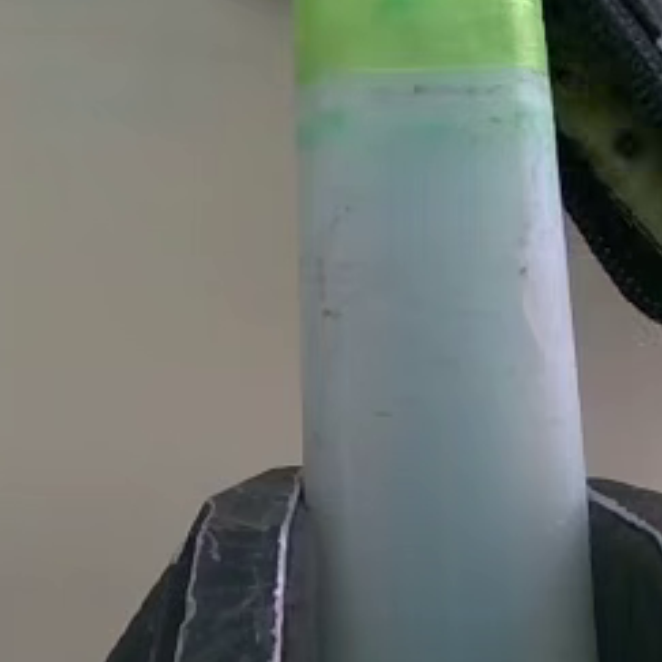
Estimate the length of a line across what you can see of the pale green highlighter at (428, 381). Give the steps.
Physical span ≈ 2.2 cm
Edge pixels: (306, 387), (573, 375)
Span in pixels = √((573 − 306)² + (387 − 375)²) = 267 px
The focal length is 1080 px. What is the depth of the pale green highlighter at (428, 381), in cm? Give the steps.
Depth = focal length × physical span / span in pixels = 1080 × 2.2 / 267 = 8.9 cm
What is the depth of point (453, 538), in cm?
8.4
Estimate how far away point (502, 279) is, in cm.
8.9
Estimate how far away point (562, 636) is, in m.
0.084
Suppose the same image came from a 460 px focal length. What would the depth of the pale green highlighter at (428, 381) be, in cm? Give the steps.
Depth = focal length × physical span / span in pixels = 460 × 2.2 / 267 = 3.8 cm
